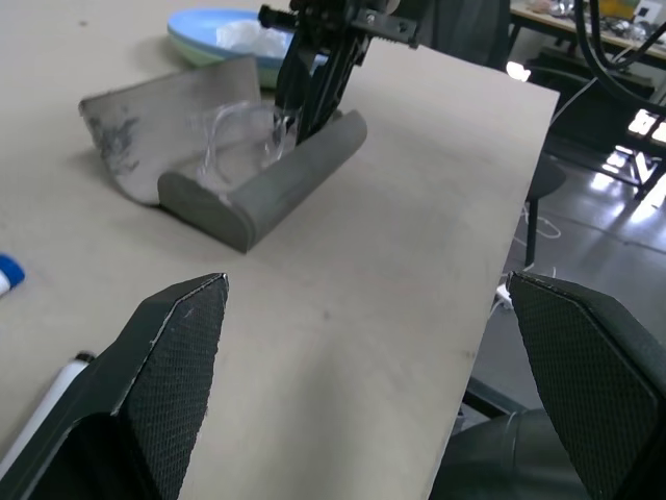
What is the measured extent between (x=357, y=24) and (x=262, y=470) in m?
0.231

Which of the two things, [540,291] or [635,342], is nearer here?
[635,342]

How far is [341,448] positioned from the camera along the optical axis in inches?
5.50

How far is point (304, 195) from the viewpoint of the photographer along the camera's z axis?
0.755 ft

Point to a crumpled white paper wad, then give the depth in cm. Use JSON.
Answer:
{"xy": [251, 35], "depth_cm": 35.4}

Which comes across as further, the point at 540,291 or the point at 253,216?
the point at 253,216

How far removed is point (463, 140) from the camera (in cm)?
37.7

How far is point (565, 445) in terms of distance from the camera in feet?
0.254

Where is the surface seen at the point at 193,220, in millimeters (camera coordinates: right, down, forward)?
(-70, -16, 204)

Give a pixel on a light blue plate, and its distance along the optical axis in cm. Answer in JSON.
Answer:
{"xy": [203, 21], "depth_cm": 40.6}

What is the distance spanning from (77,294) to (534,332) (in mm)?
165

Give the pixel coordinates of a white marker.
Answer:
(47, 411)

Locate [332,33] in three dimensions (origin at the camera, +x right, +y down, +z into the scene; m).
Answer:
(-0.001, -0.130, 0.243)

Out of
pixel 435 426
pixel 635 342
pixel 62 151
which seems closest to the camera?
pixel 635 342

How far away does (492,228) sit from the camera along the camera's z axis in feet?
0.882

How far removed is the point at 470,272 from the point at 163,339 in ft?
0.632

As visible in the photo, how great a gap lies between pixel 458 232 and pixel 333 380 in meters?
0.140

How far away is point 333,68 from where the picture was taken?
0.810ft

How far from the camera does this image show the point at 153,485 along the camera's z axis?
6.3 cm

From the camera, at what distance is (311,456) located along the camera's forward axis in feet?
0.444
